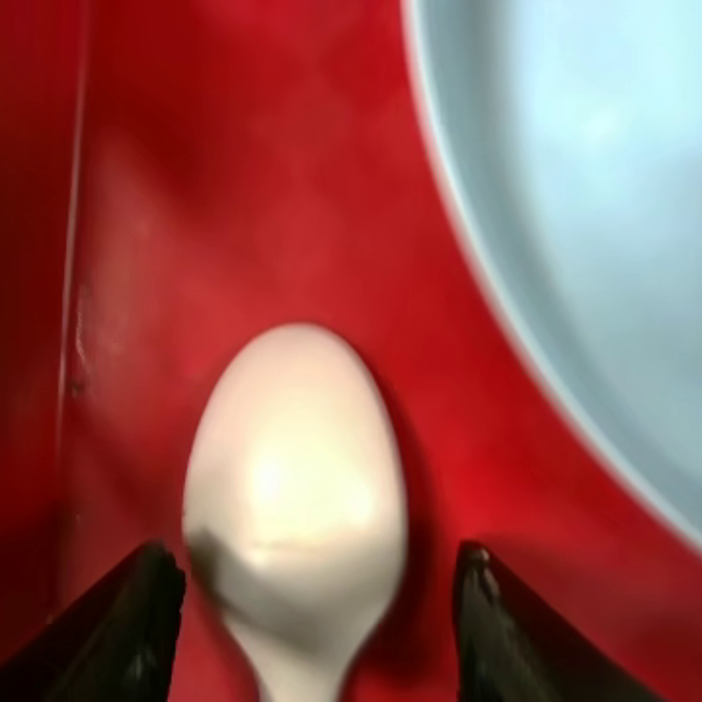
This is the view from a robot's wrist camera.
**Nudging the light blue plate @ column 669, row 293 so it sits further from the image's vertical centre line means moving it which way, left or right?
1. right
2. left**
1. right

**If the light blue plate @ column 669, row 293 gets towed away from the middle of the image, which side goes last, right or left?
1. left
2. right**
1. left

